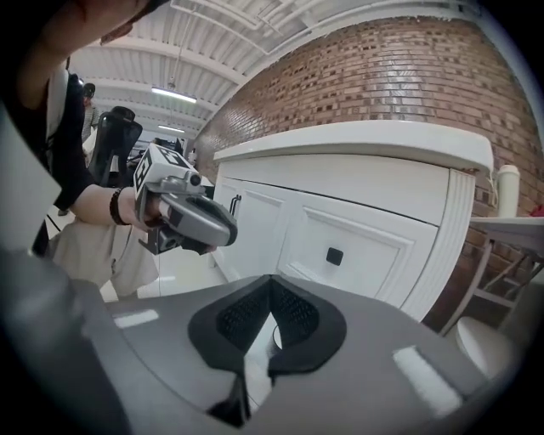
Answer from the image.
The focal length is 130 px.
For the spot at pixel <241, 211> and the spot at pixel <321, 213>, which is farther from the camera?
1) the spot at pixel <241, 211> 2) the spot at pixel <321, 213>
Answer: 1
In this image, is the spot at pixel <357, 163> over 85 mm away from the camera?
1) Yes 2) No
Answer: 1
Compared with the spot at pixel <269, 149>, is the spot at pixel <344, 217> farther from the camera?
1) No 2) Yes
Answer: 1
Tell me how far into the scene the spot at pixel <272, 184> sits, measured from the camera.
1) 569 mm 2) 370 mm
Answer: 2
Checking: how far is the spot at pixel <343, 161> from my camera right now?
1) 211 mm 2) 109 mm
Answer: 1
